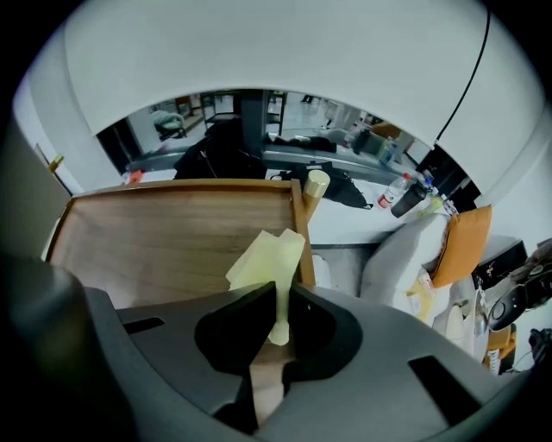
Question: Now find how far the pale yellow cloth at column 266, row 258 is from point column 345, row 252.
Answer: 842 millimeters

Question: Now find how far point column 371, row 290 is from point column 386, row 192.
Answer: 480 millimeters

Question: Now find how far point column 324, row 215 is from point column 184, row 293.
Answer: 576 millimeters

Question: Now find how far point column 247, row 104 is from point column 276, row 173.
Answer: 310 millimeters

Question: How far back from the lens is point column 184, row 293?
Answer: 97 millimeters

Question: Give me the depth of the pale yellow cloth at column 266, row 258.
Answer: 123 millimeters

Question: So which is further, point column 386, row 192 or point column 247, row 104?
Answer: point column 386, row 192

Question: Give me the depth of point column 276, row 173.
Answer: 587 millimeters

